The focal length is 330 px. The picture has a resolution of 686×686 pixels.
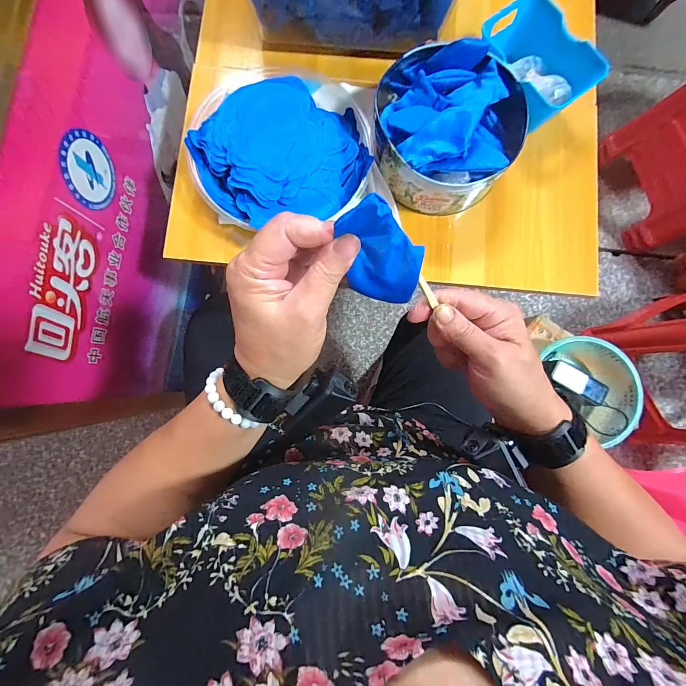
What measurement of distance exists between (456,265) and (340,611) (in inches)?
16.30

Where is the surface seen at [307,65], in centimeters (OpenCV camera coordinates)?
(-5.2, -40.4, 48.0)

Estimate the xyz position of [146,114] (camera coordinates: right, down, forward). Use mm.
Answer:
(-304, -353, 509)

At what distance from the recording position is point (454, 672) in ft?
0.493

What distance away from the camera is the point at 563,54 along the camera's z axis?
44.0cm

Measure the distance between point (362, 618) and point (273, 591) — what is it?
0.155 feet

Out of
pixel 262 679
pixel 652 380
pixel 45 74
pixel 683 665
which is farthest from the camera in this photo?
pixel 652 380

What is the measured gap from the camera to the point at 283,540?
185mm

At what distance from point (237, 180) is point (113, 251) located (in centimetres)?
22.1

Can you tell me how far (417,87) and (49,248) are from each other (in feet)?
1.562

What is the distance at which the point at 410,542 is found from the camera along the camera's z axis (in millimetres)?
197

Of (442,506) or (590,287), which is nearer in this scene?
(442,506)

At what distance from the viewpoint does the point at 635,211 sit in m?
0.967

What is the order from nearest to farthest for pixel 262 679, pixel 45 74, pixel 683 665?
pixel 262 679 < pixel 683 665 < pixel 45 74

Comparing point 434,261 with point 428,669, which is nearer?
point 428,669

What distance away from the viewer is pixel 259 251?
20.0 centimetres

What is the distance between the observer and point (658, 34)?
1.093 m

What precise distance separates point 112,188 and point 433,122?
0.434 m

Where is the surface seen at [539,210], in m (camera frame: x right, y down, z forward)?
(0.281, -0.189, 0.471)

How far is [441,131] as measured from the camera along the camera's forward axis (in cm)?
39.0

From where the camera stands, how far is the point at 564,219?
1.531 ft

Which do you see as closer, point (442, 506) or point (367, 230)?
point (367, 230)

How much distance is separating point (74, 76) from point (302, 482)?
2.066ft
